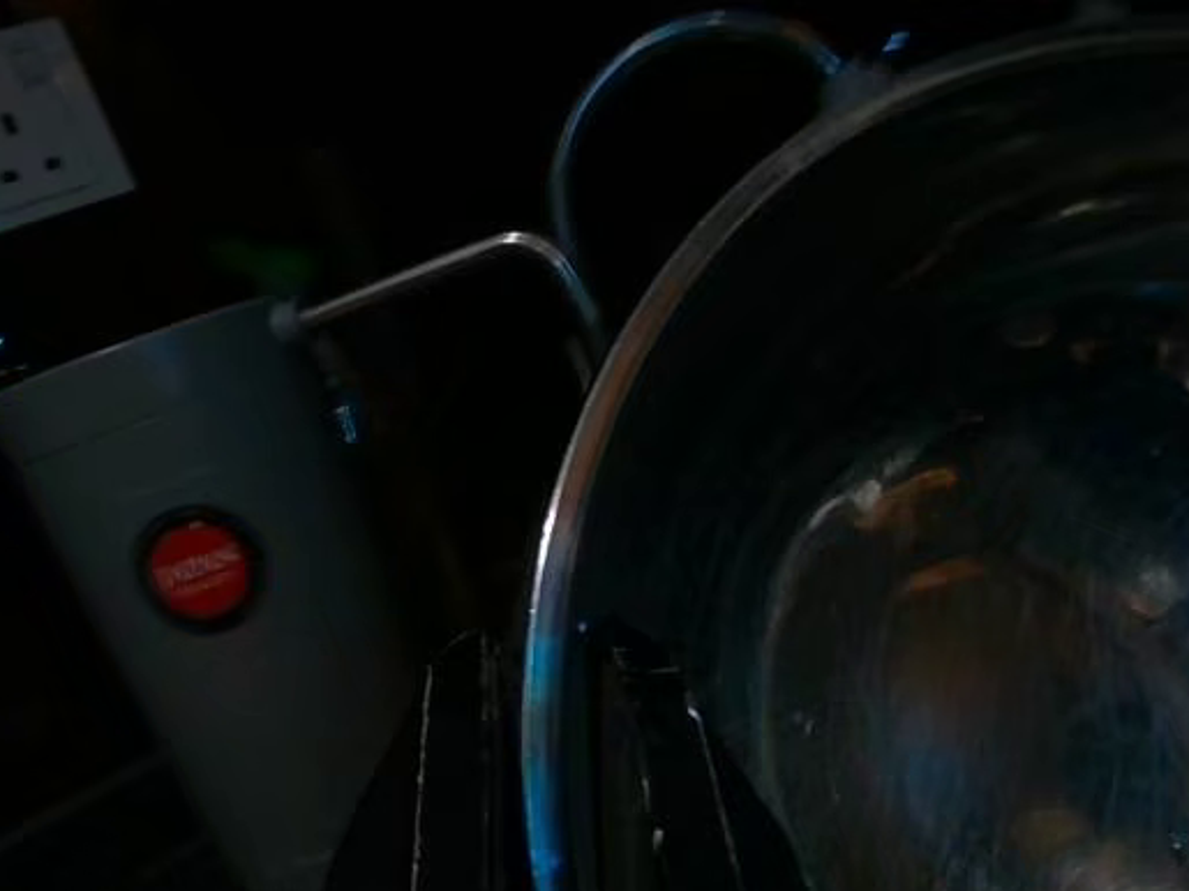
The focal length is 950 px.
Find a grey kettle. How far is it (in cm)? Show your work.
Pixel: (215, 649)
Endpoints: (123, 674), (374, 540)
Size in the image = sqrt((374 - 123)^2 + (674 - 540)^2) = 285 px
Actual size ≈ 11.5 cm
Distance = focal length * actual size / size in the image = 950 * 11.5 / 285 = 38.3 cm
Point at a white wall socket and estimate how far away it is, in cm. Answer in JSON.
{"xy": [8, 128], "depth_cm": 40.1}
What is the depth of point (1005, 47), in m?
0.107
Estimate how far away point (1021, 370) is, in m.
0.140
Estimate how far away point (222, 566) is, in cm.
36.2
